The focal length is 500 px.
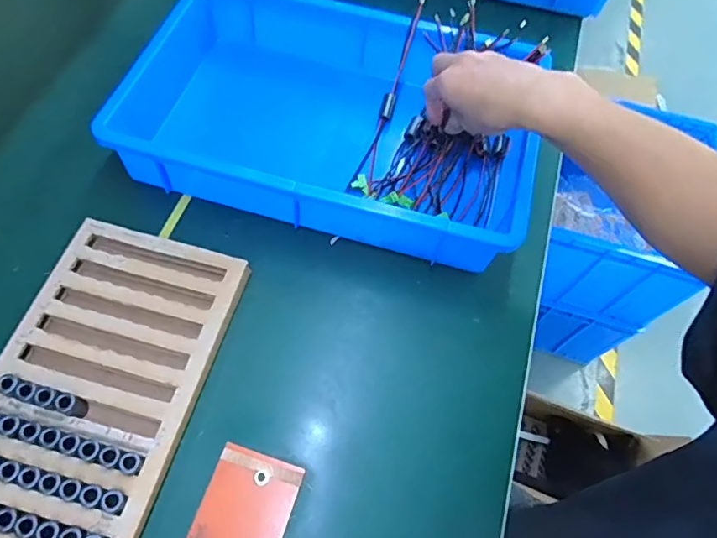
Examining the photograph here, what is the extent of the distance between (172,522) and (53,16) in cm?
67.5

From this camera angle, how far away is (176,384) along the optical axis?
1.373 ft

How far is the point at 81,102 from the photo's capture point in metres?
0.607

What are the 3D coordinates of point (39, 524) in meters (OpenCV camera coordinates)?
(-0.239, 0.191, 0.343)

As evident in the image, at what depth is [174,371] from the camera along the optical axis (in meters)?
0.424

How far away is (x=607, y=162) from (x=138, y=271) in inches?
16.81

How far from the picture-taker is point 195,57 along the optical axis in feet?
2.057

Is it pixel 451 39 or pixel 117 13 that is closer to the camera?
pixel 451 39

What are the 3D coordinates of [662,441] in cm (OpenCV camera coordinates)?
(52.2, 30.2, 88.1)

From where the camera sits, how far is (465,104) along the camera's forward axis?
492 mm

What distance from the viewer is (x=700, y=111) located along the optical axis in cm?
183.8

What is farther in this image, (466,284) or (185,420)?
(466,284)

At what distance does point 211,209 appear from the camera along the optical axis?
54.4 cm

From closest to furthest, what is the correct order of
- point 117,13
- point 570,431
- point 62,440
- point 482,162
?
point 62,440, point 482,162, point 117,13, point 570,431

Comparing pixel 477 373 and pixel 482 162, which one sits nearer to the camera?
pixel 477 373

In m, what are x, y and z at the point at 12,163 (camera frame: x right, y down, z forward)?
(-0.391, -0.118, 0.550)

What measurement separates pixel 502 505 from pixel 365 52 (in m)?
0.526

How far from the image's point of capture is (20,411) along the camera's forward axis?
1.272 ft

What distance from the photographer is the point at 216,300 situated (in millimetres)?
463

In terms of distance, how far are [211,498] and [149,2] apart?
66.1 centimetres

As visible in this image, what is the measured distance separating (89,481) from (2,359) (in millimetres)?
135

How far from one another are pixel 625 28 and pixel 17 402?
6.090 feet

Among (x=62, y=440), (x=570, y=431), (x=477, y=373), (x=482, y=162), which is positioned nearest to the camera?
(x=62, y=440)
